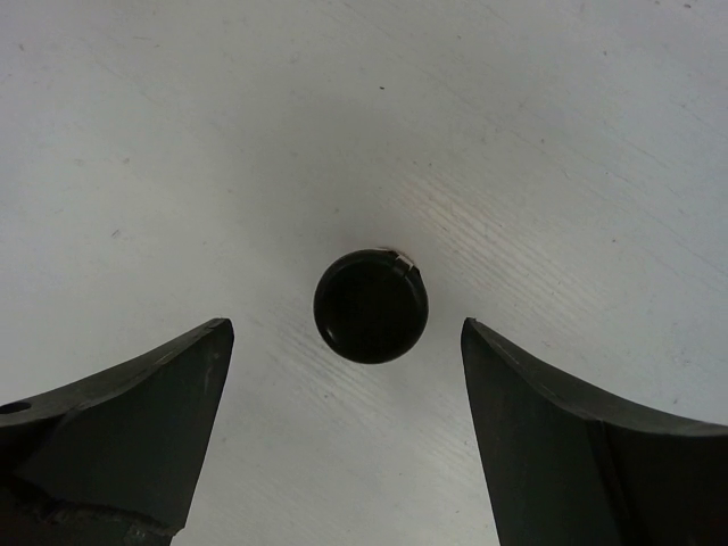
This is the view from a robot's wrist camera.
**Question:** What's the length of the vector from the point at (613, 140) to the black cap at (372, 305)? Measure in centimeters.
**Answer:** around 17.6 cm

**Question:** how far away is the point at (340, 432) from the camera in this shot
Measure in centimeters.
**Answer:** around 26.9 cm

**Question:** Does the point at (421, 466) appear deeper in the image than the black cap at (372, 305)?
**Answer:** yes

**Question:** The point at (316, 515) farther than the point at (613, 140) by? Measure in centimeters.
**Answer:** around 3.7 cm

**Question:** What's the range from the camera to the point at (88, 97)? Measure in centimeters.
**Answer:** around 26.7 cm

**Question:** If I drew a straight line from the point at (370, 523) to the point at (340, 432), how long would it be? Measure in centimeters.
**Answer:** around 6.1 cm

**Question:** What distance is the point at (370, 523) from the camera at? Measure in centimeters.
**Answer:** around 27.2 cm

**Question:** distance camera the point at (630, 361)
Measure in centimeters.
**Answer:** around 24.8 cm

